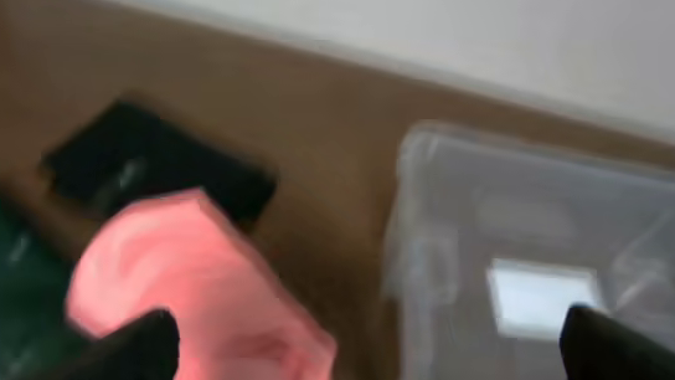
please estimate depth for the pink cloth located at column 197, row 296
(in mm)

Looks like 295 millimeters.

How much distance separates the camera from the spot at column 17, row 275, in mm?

I'd estimate 306 millimeters.

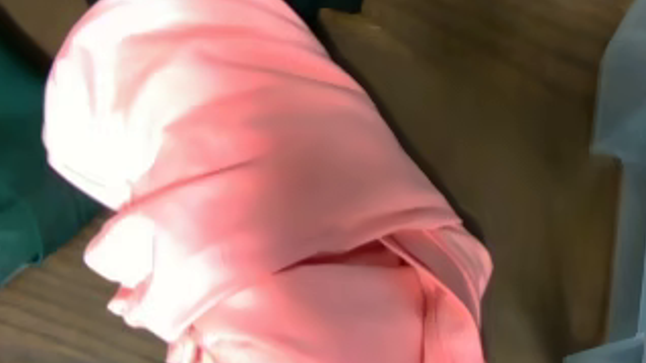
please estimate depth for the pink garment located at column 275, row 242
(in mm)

Looks like 250 millimeters.

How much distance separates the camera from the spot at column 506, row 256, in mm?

I'd estimate 309 millimeters.

